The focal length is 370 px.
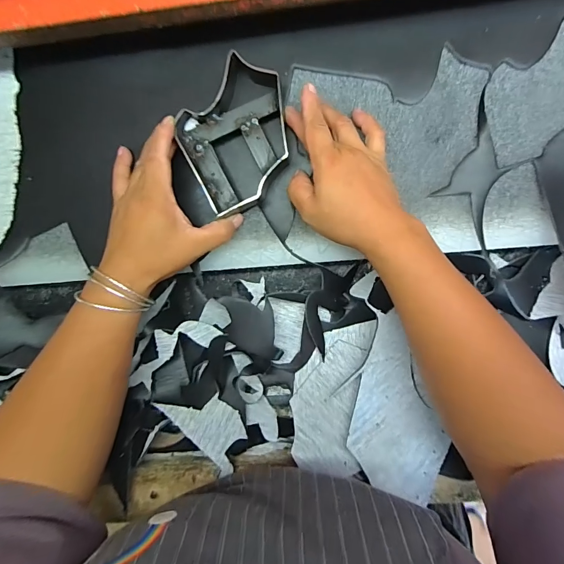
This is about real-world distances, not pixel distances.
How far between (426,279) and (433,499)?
0.670 feet

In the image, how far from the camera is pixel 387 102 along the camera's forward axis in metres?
0.34

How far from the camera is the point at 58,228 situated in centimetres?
39.6

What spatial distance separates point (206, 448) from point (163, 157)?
27.7cm

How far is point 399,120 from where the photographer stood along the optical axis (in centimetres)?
33.9

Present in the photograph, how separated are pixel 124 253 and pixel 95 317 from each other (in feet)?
0.19

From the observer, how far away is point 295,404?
0.37 metres

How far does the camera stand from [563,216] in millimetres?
325

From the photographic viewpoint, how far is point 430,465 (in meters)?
0.35

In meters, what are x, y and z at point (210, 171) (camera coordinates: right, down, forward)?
(-0.069, -0.109, 0.348)

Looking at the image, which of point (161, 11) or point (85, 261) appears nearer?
point (161, 11)

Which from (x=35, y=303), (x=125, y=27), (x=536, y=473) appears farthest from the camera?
(x=35, y=303)

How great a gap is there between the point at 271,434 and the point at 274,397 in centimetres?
3.4

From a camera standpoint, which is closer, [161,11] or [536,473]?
[536,473]

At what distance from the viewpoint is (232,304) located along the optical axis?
368 millimetres

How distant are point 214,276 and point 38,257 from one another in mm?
182

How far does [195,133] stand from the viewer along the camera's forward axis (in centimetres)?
34.7

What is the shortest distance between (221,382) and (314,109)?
0.28 meters

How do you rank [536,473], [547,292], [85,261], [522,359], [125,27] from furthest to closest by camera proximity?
1. [85,261]
2. [547,292]
3. [125,27]
4. [522,359]
5. [536,473]

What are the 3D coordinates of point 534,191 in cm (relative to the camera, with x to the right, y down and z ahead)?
(24.1, -8.7, 32.9)

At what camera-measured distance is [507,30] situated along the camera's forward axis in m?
0.31

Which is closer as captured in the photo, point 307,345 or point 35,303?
point 307,345

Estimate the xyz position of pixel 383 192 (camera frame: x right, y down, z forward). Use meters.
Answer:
(0.086, -0.077, 0.298)
